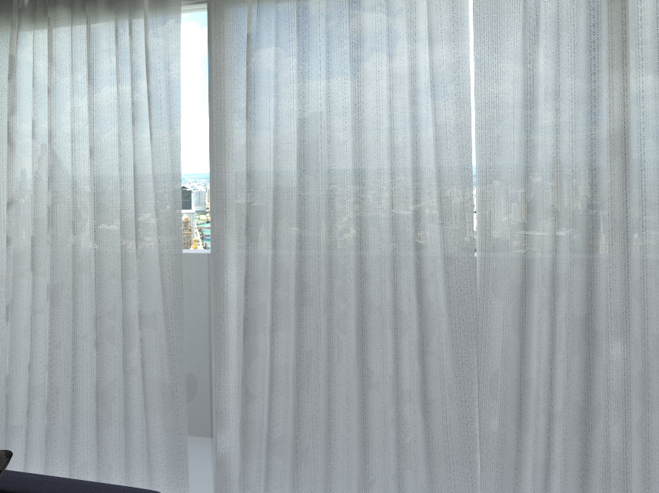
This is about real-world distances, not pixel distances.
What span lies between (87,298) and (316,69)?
155 cm

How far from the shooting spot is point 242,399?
9.54 ft

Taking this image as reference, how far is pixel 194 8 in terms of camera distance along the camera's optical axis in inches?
121

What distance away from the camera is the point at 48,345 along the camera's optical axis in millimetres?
3276

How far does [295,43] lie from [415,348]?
4.43 feet

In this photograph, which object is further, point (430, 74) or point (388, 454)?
point (388, 454)

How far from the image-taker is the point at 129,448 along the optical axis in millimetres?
3197

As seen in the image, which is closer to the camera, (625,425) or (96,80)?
(625,425)

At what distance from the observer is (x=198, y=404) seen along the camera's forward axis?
321 cm

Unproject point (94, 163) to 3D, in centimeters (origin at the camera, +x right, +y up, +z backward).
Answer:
(-109, 38, -312)

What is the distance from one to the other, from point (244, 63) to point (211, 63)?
0.23 meters

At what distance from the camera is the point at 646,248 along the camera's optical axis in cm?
245

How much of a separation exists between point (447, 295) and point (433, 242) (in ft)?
0.70

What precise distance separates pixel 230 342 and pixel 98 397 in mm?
735

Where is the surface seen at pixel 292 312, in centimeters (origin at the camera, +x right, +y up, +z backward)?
(-16, -28, -289)

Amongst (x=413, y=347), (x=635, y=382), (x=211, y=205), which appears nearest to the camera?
(x=635, y=382)

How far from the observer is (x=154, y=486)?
315 cm

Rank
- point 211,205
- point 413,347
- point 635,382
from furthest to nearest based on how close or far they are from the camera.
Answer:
point 211,205, point 413,347, point 635,382

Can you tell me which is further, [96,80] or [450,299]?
[96,80]

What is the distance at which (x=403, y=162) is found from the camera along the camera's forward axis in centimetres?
269

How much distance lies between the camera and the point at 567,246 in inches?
99.8

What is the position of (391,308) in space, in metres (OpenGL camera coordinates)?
(0.24, -0.24, -2.72)

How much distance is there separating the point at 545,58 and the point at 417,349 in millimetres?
1216
